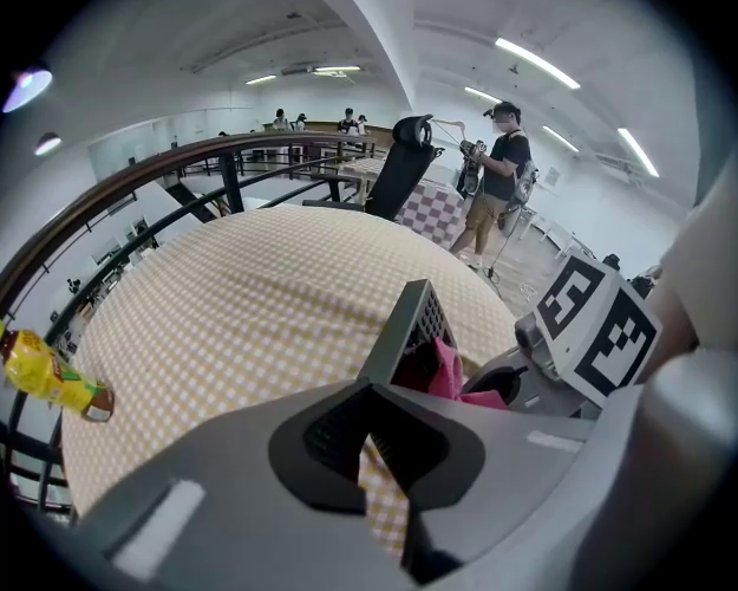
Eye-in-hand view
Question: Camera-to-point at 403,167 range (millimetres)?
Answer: 792 millimetres.

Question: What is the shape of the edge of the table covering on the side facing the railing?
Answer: The edge of the table covering appears curved and rounded on that side.

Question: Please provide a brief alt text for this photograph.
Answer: A fisheye view over a gripper shows a table with a checked cloth beside a railing, with people in the room beyond.

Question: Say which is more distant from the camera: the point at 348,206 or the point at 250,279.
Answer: The point at 348,206.

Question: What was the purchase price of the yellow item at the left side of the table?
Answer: The purchase price of the yellow item cannot be determined from the photograph.

